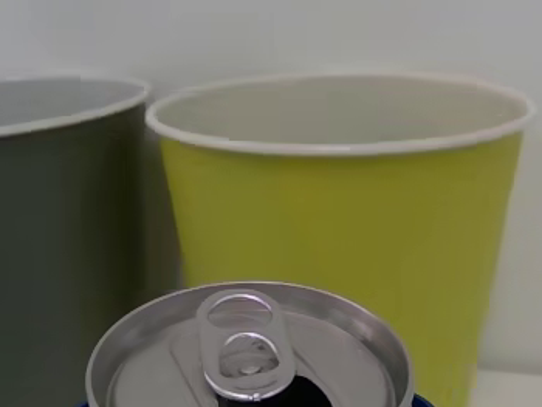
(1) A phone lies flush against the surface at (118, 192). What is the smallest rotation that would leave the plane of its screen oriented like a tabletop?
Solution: 83 degrees
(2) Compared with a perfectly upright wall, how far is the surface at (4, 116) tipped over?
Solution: 29 degrees
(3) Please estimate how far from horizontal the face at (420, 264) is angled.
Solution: 82 degrees
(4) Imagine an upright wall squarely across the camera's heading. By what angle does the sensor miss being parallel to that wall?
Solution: 21 degrees
